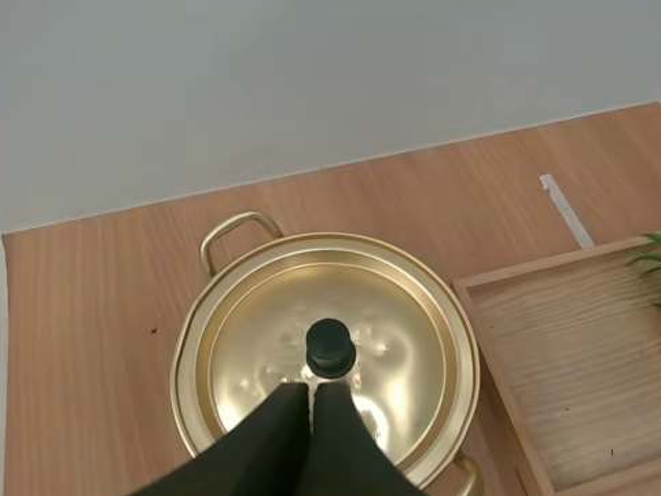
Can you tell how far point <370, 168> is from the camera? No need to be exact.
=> 47 centimetres
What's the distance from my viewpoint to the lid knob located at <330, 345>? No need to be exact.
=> 27 centimetres
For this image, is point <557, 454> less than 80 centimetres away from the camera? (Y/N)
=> Y
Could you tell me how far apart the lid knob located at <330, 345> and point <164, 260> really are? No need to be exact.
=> 20 centimetres
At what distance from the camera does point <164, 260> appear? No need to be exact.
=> 42 centimetres
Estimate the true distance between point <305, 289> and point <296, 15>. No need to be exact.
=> 17 centimetres
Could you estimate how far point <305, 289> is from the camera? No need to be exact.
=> 32 centimetres
